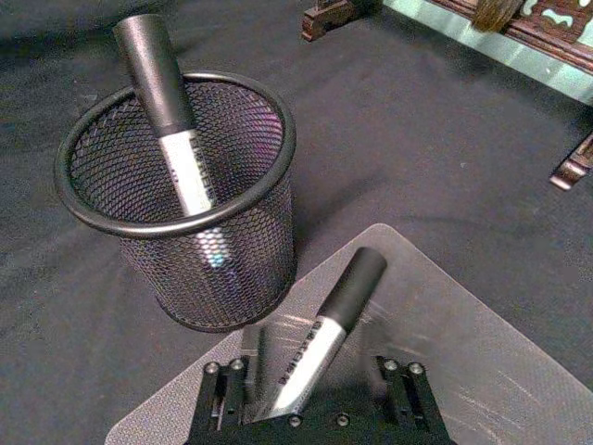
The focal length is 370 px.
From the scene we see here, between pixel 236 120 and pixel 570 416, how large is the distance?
0.204m

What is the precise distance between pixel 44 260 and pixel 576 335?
11.74 inches

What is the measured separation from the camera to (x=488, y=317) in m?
0.192

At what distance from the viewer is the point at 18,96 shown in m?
0.304

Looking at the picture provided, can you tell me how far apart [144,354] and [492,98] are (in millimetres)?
314

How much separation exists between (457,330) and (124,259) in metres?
0.190

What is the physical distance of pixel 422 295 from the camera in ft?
0.656

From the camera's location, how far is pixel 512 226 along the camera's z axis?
0.741ft

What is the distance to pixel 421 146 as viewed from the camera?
0.876 ft

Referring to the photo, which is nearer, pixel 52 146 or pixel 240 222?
pixel 240 222

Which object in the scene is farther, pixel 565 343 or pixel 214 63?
pixel 214 63

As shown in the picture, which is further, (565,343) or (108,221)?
(565,343)

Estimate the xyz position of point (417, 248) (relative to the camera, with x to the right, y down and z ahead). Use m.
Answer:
(0.073, 0.016, 0.217)

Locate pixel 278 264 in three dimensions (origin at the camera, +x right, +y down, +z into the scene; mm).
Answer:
(-7, 20, 173)

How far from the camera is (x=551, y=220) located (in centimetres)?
22.8

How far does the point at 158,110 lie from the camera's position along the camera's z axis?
0.146 metres

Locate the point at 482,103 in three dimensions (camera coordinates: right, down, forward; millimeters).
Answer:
(153, -97, 294)

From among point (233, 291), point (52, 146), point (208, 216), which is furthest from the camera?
point (52, 146)

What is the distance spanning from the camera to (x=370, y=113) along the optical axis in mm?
288

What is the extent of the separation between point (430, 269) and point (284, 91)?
0.188 metres

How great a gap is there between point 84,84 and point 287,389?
0.999ft

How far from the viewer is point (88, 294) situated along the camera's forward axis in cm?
20.2

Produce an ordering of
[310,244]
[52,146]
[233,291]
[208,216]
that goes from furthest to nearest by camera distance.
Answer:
[52,146], [310,244], [233,291], [208,216]
